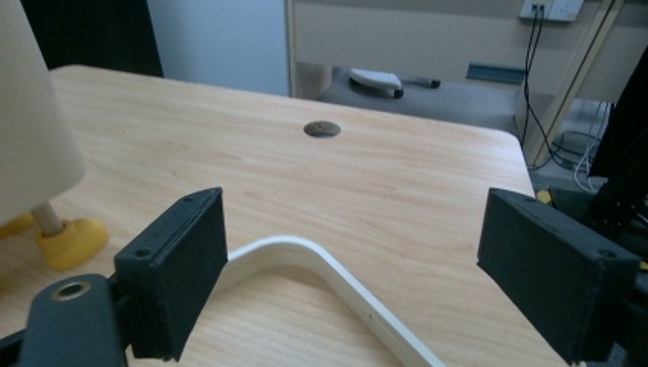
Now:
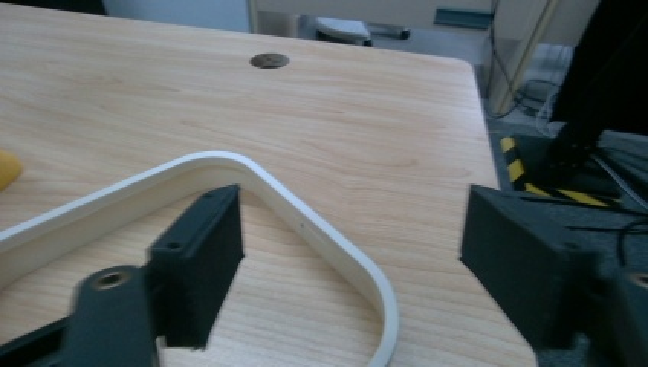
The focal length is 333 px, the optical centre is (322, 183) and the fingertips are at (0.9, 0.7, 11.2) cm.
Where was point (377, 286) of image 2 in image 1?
out of view
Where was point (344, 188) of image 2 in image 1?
[404, 273]
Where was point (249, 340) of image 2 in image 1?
out of view
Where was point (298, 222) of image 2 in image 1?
[367, 313]
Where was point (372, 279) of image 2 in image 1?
out of view
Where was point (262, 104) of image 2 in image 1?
[318, 177]
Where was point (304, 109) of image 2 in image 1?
[359, 183]
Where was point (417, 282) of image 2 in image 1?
out of view
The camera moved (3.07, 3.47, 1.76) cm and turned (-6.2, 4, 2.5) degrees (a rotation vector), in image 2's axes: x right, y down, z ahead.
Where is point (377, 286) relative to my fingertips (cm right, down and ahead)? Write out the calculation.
In image 1: out of view, so can't triangulate
Estimated depth ~ 15.4 cm
Right of the camera = (x - centre x) * depth / focal length = (377 - 322) * 15.4 / 333 = 2.5 cm
Down from the camera = (y - centre y) * depth / focal length = (286 - 183) * 15.4 / 333 = 4.8 cm
Offset = (right, down, depth) - fingertips = (2.5, 4.8, 15.4) - (0.9, 0.7, 11.2) = (1.6, 4.1, 4.2) cm
Between the fingers? no
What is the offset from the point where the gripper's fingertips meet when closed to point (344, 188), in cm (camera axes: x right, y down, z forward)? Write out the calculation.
In image 1: (404, 273)
Lens distortion: small
With the camera's turn undone = (404, 273) rotated by (6.2, -4, -2.5) degrees = (381, 231)
Disparity in y = 231 - 188 = 43 px
Pixels from centre = 231 - 183 = 48 px
Depth = (focal length * move down - pixels from centre * move ahead) / disparity = (333 * 3.47 - 48 * 1.76) / 43 = (1155.51 - 84.48) / 43 = 1071.03 / 43 = 24.9 cm
Right of the camera = (x - centre x) * depth / focal length = (344 - 322) * 24.9 / 333 = 1.6 cm
Down from the camera = (y - centre y) * depth / focal length = (188 - 183) * 24.9 / 333 = 0.4 cm
Offset = (right, down, depth) - fingertips = (1.6, 0.4, 24.9) - (0.9, 0.7, 11.2) = (0.7, -0.3, 13.7) cm
Between the fingers? no
